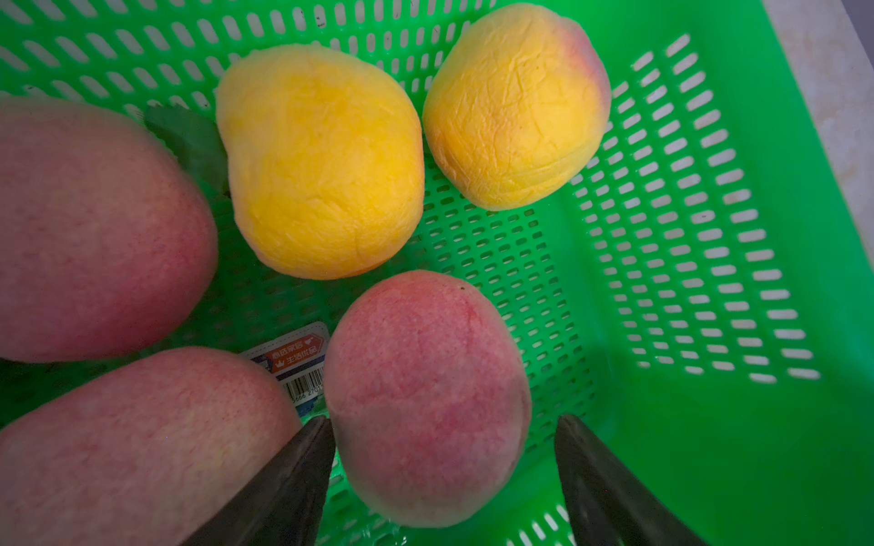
gripper-frame in-plane gripper move to the green basket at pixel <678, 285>: right by 4.4 inches and up by 0.6 inches
end effector aim correction toward the blushed yellow-orange peach at pixel <517, 103>: right by 1.0 inches and up by 3.4 inches
